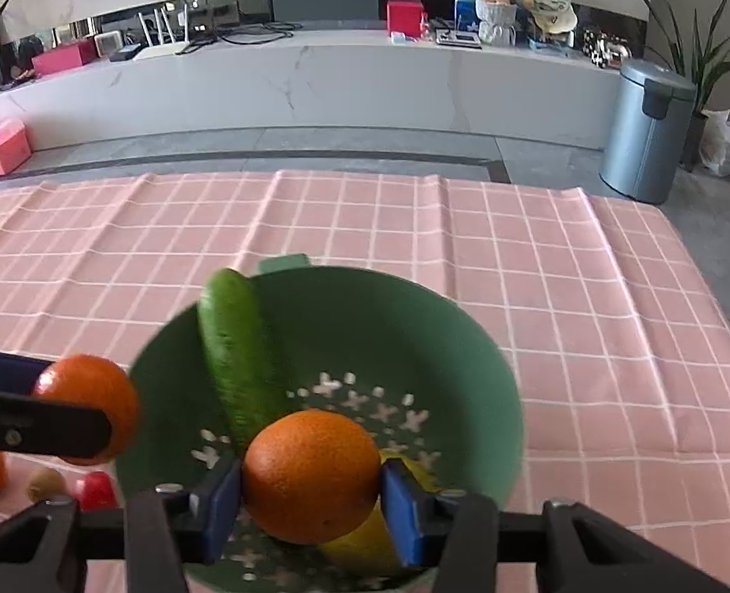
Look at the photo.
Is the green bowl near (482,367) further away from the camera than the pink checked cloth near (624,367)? no
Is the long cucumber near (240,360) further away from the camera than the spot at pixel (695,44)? no
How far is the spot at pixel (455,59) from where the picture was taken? about 1.486 m
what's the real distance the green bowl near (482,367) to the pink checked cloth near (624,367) about 0.163 m
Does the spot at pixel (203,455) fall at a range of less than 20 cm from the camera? no
